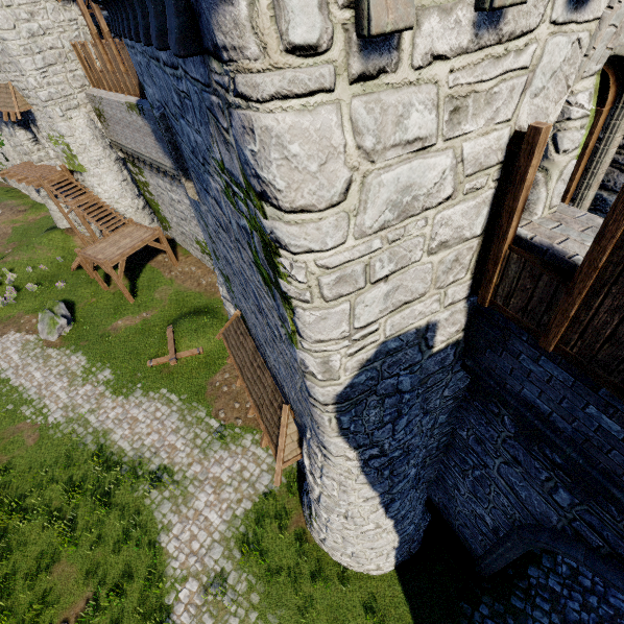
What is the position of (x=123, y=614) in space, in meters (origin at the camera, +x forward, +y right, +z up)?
(10.54, -6.01, -9.67)

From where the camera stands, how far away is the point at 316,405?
514cm

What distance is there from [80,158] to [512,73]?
2614 centimetres

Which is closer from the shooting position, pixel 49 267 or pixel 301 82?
pixel 301 82

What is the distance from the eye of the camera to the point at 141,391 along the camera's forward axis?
16.9m

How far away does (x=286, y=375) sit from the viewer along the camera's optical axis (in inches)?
265

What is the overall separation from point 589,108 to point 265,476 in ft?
45.0

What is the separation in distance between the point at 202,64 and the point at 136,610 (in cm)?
1474

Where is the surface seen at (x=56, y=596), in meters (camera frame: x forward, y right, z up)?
(11.13, -8.56, -9.57)

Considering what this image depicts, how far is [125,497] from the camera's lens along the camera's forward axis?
13204 mm

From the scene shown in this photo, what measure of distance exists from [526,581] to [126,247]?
79.6 ft

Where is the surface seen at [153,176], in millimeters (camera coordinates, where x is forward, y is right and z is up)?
(21358, -9910, 8450)

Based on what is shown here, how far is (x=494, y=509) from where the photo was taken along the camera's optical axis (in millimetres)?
7994

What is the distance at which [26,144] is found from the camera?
79.5 feet

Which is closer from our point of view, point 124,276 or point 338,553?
point 338,553

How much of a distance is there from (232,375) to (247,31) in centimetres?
1607

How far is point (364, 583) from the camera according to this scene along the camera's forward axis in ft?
33.7

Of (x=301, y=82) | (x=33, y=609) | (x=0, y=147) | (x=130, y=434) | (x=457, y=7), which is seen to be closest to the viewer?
(x=301, y=82)

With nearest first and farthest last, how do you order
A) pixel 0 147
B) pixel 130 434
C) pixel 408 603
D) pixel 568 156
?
pixel 568 156
pixel 408 603
pixel 130 434
pixel 0 147

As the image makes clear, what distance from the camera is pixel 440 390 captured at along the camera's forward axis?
6.43 m

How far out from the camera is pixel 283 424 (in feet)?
28.3

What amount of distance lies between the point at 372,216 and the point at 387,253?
20.6 inches

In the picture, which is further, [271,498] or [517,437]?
[271,498]
